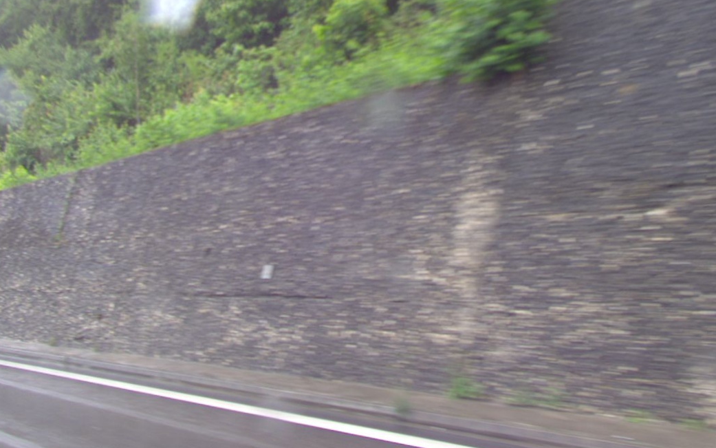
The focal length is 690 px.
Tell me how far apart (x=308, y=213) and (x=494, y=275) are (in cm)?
352

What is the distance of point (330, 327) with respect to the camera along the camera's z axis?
9.43 meters

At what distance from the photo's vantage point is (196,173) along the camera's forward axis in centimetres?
1303

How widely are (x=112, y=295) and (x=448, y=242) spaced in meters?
7.90

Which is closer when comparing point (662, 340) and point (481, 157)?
point (662, 340)

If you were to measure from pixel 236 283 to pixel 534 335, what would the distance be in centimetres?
537

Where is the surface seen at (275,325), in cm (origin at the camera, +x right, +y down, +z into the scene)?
(-125, 148, 1021)

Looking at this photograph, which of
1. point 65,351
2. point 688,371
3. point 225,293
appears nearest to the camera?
point 688,371

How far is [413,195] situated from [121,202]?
7943 millimetres

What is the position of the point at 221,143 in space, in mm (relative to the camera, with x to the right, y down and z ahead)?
(-2554, -1452, 12911)

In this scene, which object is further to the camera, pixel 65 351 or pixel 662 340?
pixel 65 351

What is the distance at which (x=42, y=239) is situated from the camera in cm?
1673

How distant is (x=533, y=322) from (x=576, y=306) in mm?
503

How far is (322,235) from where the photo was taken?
10159 mm

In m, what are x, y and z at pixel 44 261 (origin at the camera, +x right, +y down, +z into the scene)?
(-7.56, 0.89, 16.27)

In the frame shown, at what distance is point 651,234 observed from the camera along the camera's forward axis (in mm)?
7014

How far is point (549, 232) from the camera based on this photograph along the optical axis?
25.6 ft

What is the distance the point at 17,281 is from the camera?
56.2 feet

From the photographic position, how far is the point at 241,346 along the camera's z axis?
34.6ft

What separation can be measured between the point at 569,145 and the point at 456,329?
2426mm

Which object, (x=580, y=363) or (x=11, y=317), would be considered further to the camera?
(x=11, y=317)

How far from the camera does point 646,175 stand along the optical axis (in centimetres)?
726

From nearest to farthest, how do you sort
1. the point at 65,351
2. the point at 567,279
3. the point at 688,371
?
the point at 688,371 → the point at 567,279 → the point at 65,351
